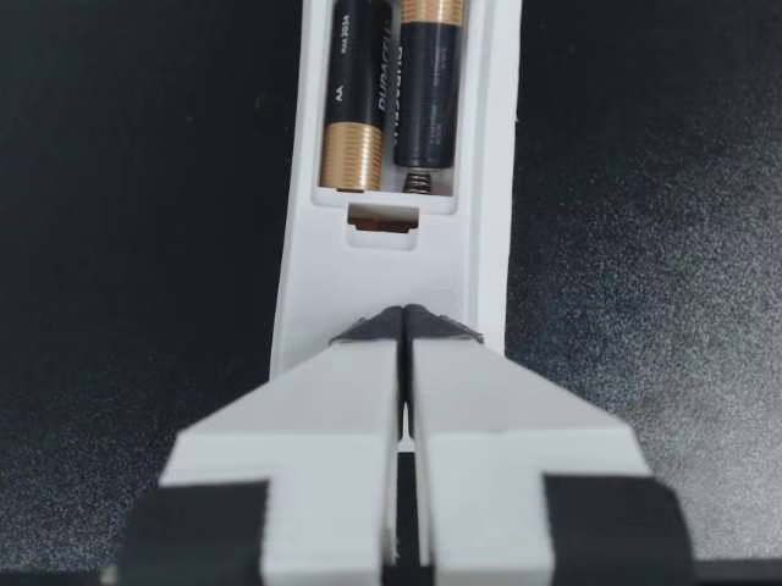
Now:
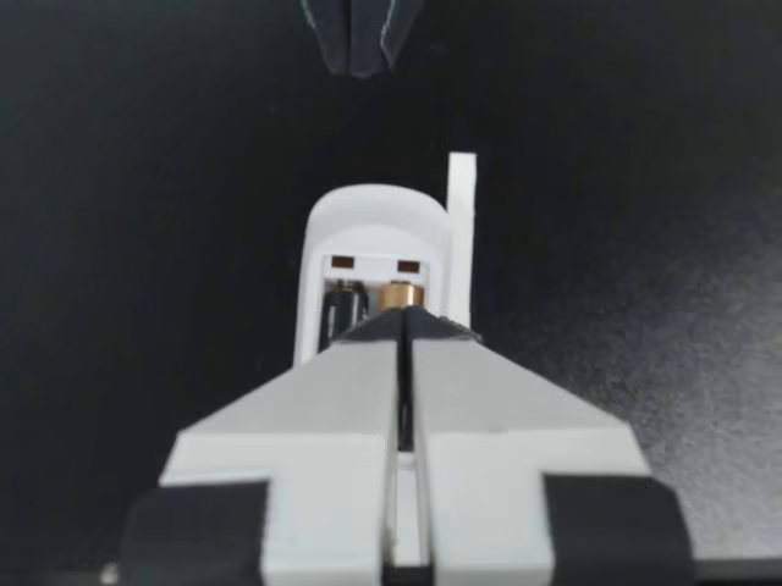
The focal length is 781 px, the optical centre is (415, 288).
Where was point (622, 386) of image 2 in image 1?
[706, 136]
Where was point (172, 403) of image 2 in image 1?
[148, 148]
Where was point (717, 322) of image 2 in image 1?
out of view
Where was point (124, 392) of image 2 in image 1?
[87, 134]
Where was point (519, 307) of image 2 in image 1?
[581, 36]
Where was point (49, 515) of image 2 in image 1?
[1, 279]
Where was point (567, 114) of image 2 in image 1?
out of view
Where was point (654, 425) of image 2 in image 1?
[744, 184]
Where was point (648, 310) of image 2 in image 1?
[743, 44]
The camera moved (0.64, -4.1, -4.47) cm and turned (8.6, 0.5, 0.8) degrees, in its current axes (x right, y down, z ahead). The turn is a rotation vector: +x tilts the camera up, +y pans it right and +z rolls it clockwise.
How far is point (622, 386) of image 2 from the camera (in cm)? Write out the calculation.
Match in image 1: (706, 136)
Lens distortion: small
With the camera's turn undone = (706, 136) rotated by (-8.6, -0.5, -0.8) degrees = (692, 251)
Disparity in y = 251 - 386 = -135 px
Pixels from centre = 251 - 288 = -37 px
Depth = (focal length * move down - pixels from centre * move ahead) / disparity = (781 * (-4.1) - (-37) * (-4.47)) / (-135) = (-3202.1 - 165.39) / (-135) = -3367.49 / (-135) = 24.9 cm
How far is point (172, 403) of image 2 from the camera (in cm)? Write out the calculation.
Match in image 1: (148, 148)
Lens distortion: small
With the camera's turn undone = (148, 148) rotated by (-8.6, -0.5, -0.8) degrees = (143, 270)
Disparity in y = 270 - 403 = -133 px
Pixels from centre = 270 - 288 = -18 px
Depth = (focal length * move down - pixels from centre * move ahead) / disparity = (781 * (-4.1) - (-18) * (-4.47)) / (-133) = (-3202.1 - 80.46) / (-133) = -3282.56 / (-133) = 24.7 cm
